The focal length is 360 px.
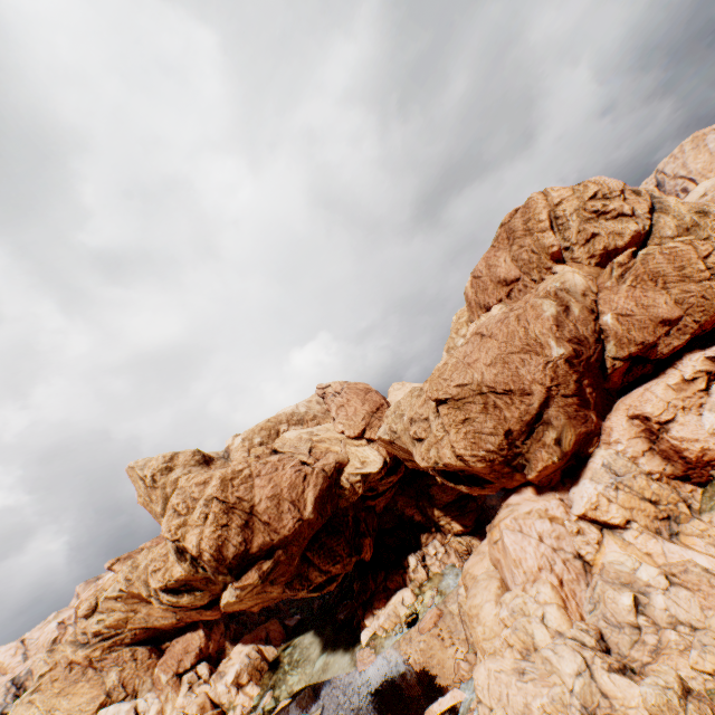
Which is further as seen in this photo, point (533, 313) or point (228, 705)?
point (228, 705)

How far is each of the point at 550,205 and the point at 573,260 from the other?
288 inches

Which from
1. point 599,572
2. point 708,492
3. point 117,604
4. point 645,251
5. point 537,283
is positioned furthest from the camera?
point 117,604

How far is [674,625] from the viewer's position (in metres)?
22.8

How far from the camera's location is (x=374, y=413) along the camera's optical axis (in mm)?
65312

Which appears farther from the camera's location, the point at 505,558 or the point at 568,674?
the point at 505,558

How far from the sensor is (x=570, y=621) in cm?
2511

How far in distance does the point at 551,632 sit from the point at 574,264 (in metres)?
35.6

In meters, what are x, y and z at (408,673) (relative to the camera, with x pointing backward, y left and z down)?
(-42.34, -6.02, 37.38)

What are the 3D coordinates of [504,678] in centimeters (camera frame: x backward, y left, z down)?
(-2294, -943, 2061)

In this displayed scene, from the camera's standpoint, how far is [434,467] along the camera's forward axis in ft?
127

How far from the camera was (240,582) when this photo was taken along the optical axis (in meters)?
46.4

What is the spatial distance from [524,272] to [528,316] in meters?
11.2

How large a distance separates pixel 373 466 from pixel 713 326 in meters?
44.8

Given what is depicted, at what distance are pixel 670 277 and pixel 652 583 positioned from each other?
26142mm

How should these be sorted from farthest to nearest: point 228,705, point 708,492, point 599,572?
point 228,705
point 708,492
point 599,572

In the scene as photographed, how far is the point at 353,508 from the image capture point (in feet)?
194

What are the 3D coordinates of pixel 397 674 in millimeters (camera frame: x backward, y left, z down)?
(-43656, -4843, 38677)

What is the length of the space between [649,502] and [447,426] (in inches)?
690

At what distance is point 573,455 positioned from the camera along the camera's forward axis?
1331 inches

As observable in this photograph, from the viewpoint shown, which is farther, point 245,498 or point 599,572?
point 245,498

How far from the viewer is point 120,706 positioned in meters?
63.3

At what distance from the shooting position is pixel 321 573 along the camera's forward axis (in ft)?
179
